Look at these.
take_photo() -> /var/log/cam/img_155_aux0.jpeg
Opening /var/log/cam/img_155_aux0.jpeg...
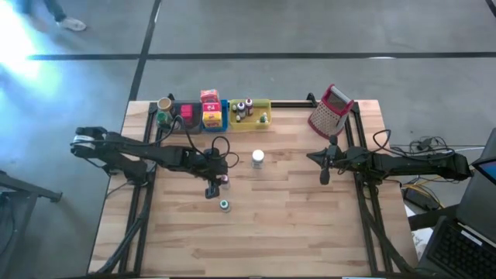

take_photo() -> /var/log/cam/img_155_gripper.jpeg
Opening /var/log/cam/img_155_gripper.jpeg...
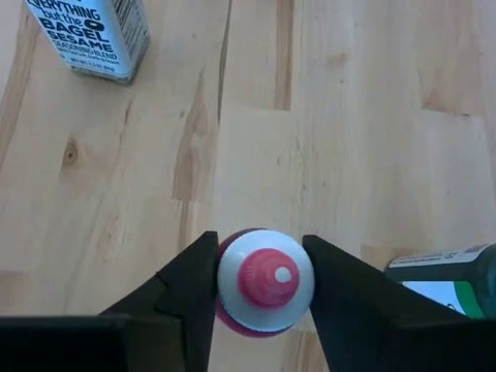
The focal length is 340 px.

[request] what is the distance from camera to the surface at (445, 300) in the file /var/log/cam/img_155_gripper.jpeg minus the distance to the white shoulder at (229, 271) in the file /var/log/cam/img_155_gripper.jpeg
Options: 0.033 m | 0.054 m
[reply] 0.054 m
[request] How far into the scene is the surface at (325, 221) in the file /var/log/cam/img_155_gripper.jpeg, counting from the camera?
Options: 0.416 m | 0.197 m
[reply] 0.197 m
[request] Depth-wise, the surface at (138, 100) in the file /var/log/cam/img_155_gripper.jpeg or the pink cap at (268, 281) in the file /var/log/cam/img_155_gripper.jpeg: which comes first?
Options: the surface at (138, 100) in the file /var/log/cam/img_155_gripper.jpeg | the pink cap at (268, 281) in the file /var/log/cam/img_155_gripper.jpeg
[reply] the pink cap at (268, 281) in the file /var/log/cam/img_155_gripper.jpeg
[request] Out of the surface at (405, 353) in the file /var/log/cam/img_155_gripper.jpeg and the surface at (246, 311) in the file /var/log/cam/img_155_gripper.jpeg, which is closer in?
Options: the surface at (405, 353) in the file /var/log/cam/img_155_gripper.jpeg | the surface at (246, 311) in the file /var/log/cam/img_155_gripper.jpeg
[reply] the surface at (405, 353) in the file /var/log/cam/img_155_gripper.jpeg
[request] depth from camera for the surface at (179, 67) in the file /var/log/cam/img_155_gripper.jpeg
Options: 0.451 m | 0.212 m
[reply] 0.212 m
